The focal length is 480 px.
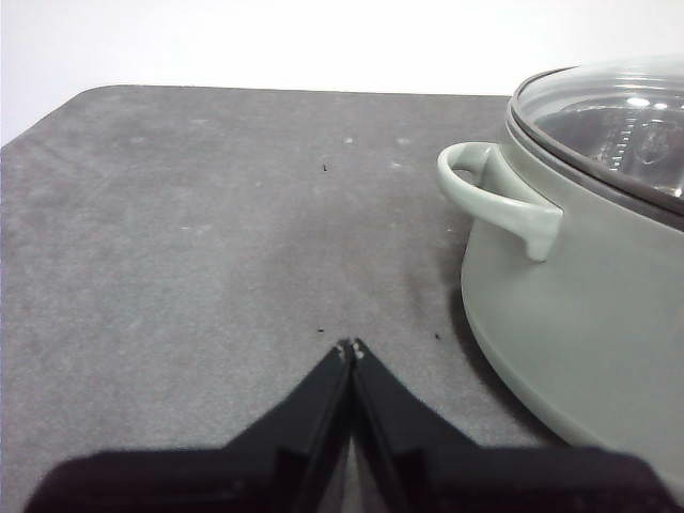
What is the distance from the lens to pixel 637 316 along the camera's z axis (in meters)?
0.177

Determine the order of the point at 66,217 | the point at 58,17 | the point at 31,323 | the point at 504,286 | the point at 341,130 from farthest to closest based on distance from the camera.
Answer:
the point at 58,17
the point at 341,130
the point at 66,217
the point at 31,323
the point at 504,286

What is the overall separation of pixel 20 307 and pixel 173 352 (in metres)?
0.112

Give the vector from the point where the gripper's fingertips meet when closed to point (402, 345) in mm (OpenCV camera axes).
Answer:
(32, 27, 164)

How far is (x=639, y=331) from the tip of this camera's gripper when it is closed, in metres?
0.115

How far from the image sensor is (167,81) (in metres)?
0.713

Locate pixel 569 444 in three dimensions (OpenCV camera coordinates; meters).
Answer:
(0.099, 0.085, 0.221)

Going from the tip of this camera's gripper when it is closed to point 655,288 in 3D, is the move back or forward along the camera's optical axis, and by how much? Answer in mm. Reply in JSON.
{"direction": "forward", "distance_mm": 37}

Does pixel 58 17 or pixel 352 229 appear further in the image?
pixel 58 17

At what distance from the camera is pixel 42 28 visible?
2.182 ft

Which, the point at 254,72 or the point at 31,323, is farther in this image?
the point at 254,72

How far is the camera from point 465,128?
2.025 feet

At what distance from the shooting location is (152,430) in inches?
9.52

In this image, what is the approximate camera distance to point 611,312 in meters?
0.184

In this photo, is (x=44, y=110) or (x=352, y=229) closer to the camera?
(x=352, y=229)

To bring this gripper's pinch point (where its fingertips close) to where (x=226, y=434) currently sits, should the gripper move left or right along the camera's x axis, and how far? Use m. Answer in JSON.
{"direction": "left", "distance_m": 0.061}

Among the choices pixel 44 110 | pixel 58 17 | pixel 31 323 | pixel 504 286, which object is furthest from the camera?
pixel 44 110

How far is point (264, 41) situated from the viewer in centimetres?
68.8

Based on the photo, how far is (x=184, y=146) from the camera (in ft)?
1.749

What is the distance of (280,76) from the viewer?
28.18 inches

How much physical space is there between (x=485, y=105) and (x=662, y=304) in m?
0.583

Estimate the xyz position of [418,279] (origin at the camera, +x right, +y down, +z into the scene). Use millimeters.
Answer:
(50, 16, 352)

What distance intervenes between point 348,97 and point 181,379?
53.8 centimetres

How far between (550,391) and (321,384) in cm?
15.4

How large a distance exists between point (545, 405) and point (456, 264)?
0.527 ft

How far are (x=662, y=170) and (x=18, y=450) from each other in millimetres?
404

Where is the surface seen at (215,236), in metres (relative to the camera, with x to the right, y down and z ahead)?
(-0.108, -0.016, 0.388)
